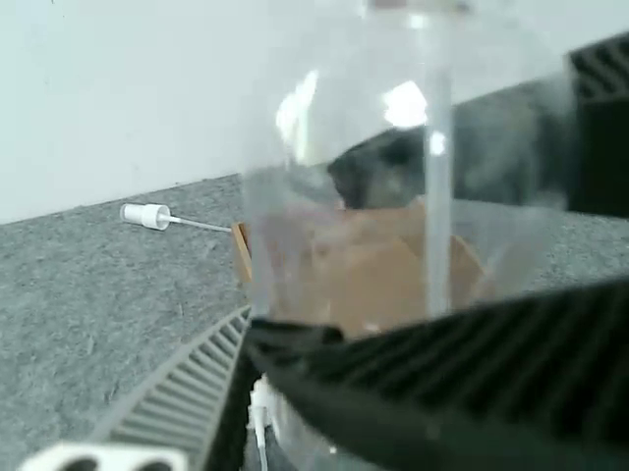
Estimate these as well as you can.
From the viewpoint of this photo, the surface at [187, 305] is 322 millimeters away.
Going straight from the surface at [236, 443] to the surface at [204, 367] covers 17 millimeters.
Measured from the camera, the surface at [204, 367] is 96 millimeters away.
Measured from the camera, the surface at [236, 443] is 91 millimeters away.
The picture puts the surface at [517, 313] at a depth of 61 millimeters.
From the lens, the surface at [111, 442] is about 78 millimeters away.
Measured from the camera, the surface at [188, 95] is 435 millimeters away.
From the viewpoint of this photo, the surface at [153, 238] is 379 millimeters away.
